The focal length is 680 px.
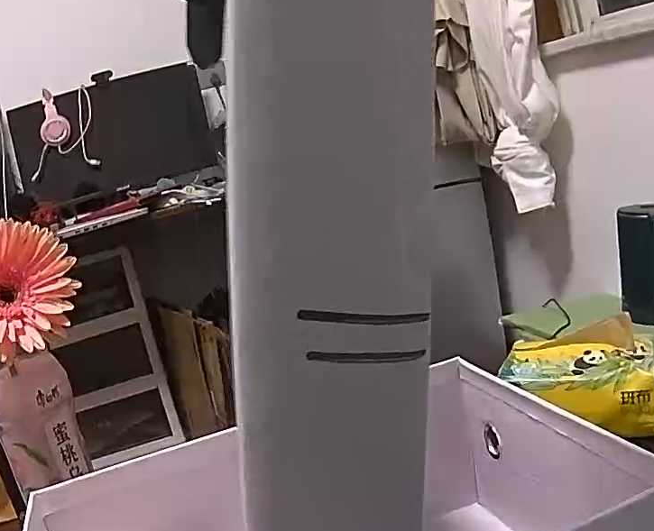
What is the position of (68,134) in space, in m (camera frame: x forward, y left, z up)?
(1.920, 0.773, 0.426)

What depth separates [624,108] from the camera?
52.21 inches

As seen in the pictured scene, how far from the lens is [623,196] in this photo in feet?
4.609

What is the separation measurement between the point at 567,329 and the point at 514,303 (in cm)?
66.3

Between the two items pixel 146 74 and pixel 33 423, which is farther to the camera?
pixel 146 74

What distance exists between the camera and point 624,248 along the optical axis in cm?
124.5

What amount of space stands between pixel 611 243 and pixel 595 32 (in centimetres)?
49.9

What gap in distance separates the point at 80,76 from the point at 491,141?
50.04 inches

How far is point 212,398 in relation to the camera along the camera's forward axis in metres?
1.761

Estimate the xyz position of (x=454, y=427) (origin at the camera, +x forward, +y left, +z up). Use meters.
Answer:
(0.434, -0.085, -0.107)

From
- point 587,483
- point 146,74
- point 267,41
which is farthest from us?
point 146,74

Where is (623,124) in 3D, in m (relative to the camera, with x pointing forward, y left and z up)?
(1.346, -0.633, 0.332)

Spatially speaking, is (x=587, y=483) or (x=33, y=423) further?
(x=33, y=423)

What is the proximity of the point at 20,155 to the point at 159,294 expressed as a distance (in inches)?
24.81

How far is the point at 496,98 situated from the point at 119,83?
1131 mm

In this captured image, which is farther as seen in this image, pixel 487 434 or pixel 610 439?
pixel 487 434

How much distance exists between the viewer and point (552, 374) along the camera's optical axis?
521mm

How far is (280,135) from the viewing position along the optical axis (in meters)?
0.097

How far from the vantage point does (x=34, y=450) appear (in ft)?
1.351

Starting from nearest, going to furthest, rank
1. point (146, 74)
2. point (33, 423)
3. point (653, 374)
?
1. point (33, 423)
2. point (653, 374)
3. point (146, 74)

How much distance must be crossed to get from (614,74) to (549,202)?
1.160 ft

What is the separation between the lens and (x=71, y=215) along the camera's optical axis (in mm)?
1940

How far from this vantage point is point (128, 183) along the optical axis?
199.0cm
